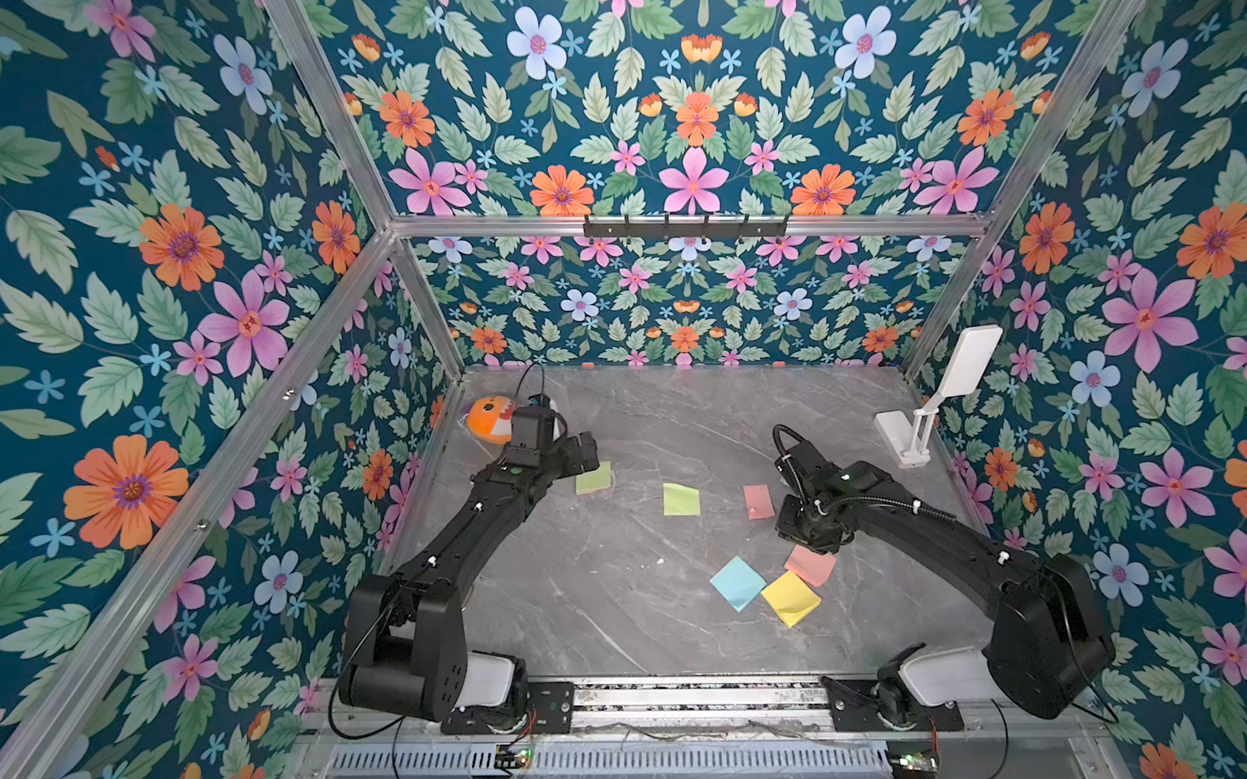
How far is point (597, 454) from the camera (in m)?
0.811
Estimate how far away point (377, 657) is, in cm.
44.1
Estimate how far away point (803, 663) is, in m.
0.798
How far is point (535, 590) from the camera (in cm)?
88.5
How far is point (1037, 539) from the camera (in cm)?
87.4
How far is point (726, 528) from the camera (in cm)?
95.3
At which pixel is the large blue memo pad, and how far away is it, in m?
(738, 582), 0.882 m
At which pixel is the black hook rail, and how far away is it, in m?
(595, 226), 0.936 m
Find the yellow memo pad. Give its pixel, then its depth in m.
(790, 598), 0.858 m
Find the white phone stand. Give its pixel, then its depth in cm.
(908, 446), 101.3 cm
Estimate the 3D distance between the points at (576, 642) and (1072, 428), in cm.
91.6
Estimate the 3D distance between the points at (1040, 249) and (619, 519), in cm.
92.4
